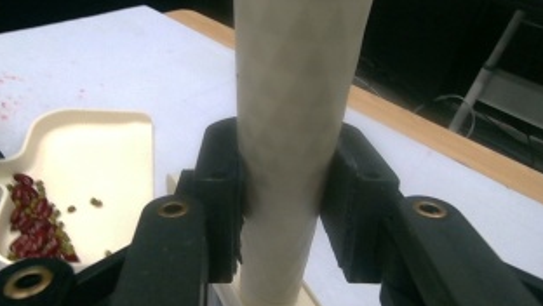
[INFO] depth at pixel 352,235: 8 centimetres
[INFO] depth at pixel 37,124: 32 centimetres
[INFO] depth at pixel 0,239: 24 centimetres
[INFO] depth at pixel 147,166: 33 centimetres
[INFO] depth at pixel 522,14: 136 centimetres
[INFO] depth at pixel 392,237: 7 centimetres
